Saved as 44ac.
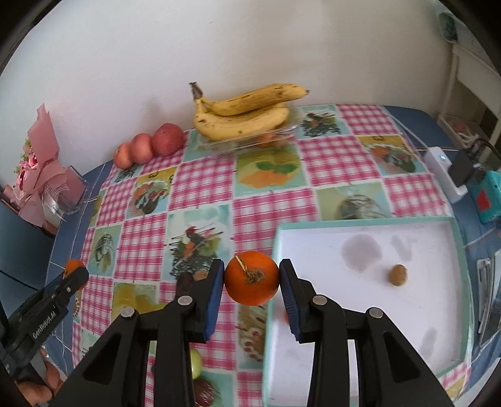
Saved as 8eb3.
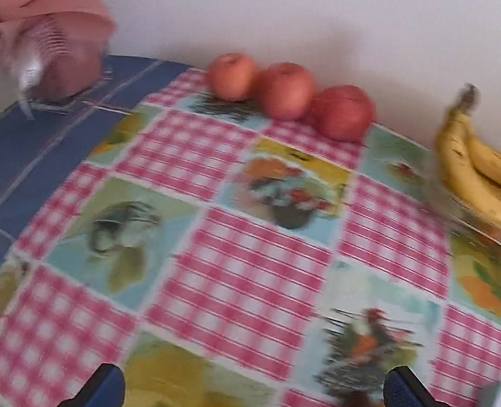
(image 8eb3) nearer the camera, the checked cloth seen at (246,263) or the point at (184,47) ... checked cloth seen at (246,263)
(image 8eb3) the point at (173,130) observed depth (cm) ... 36.7
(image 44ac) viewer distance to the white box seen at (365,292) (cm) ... 19.5
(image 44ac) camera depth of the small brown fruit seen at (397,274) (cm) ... 17.4
